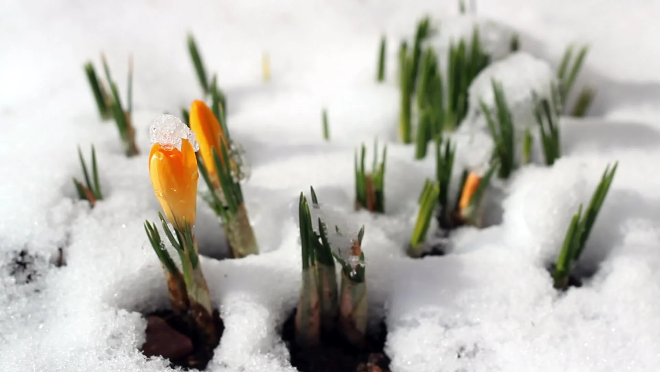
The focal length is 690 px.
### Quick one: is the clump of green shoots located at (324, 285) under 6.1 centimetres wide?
Yes.

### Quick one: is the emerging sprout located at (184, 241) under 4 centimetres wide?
Yes.

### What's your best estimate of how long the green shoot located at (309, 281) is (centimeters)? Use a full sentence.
The actual length of the green shoot located at (309, 281) is close to 7 centimetres.

